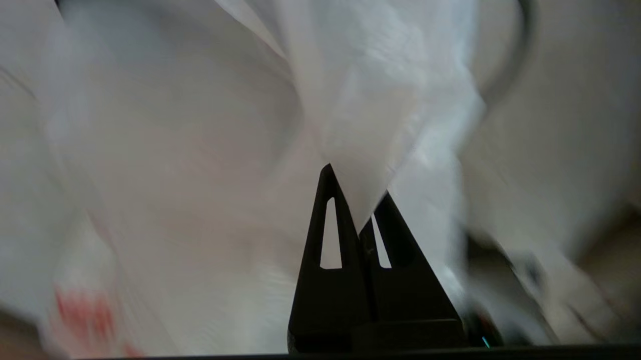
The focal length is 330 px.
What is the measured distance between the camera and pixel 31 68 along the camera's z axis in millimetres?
422

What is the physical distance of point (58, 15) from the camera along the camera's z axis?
0.412 metres

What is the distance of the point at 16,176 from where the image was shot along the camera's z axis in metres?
0.464

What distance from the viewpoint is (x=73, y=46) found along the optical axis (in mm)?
425

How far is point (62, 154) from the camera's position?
18.09 inches

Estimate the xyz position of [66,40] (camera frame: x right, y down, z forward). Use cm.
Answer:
(-32.6, -18.5, 42.2)

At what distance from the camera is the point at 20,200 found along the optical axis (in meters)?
0.474

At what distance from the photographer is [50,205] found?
18.90 inches

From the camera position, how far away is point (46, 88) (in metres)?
0.434

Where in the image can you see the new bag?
[350,99]
